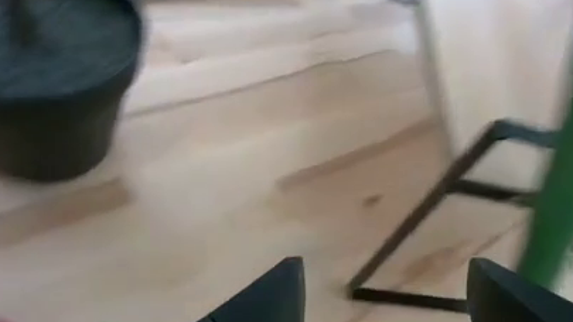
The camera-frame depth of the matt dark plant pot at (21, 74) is 9.1 inches.
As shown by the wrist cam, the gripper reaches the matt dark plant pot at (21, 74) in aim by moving up.
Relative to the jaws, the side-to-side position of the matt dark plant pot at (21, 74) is 6.9 inches left.
